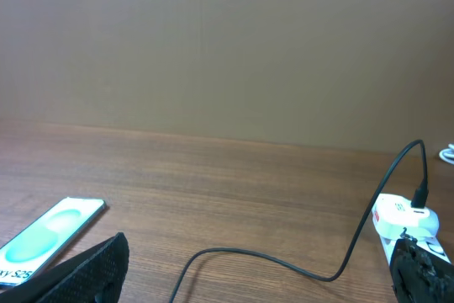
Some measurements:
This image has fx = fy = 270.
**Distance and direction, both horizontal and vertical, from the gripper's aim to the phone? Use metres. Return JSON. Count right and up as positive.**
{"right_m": -0.269, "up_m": -0.165}

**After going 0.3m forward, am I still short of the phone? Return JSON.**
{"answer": false}

